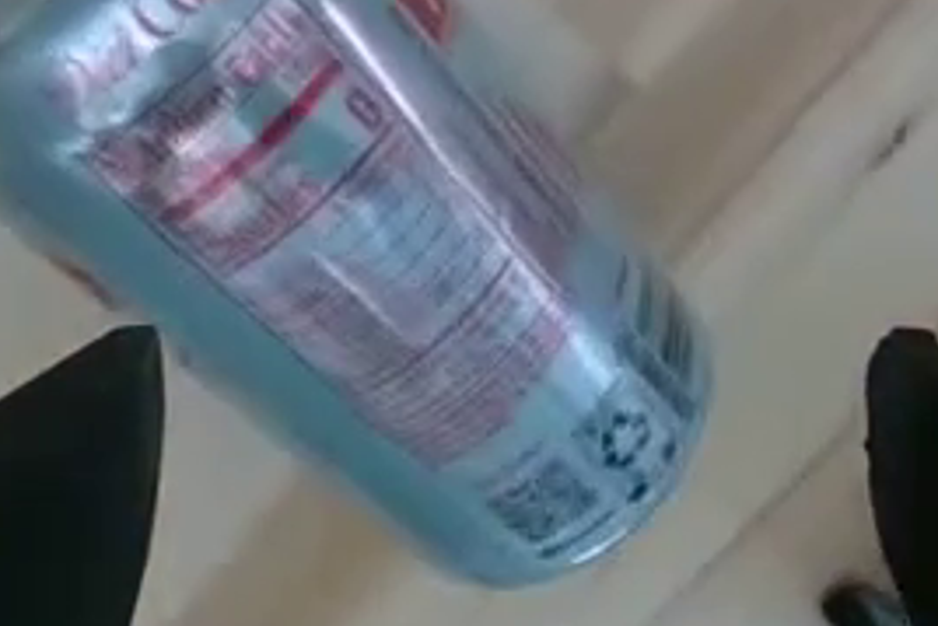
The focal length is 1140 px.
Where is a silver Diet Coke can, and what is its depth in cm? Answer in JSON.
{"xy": [243, 127], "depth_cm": 13.7}
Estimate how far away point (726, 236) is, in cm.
24.7
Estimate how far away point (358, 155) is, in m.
0.145
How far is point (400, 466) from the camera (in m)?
0.170
